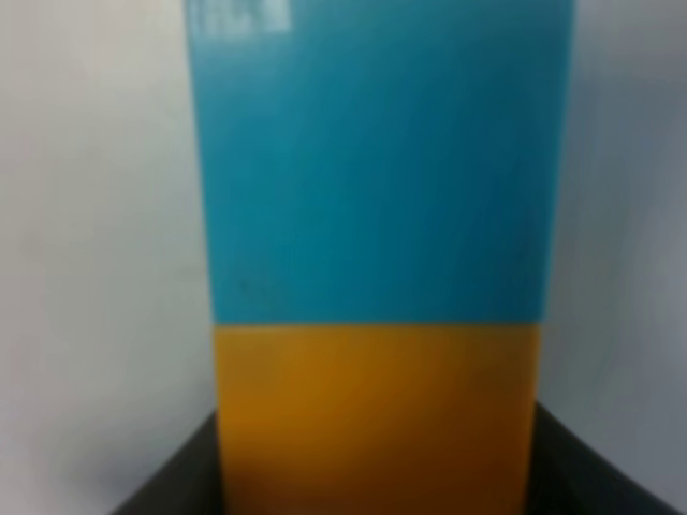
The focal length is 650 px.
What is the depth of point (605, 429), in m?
0.097
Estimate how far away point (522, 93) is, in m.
0.072
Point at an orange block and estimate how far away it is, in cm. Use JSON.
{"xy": [376, 417], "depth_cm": 8.3}
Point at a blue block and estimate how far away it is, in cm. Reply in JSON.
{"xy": [376, 161], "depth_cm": 7.2}
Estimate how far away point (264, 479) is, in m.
0.087
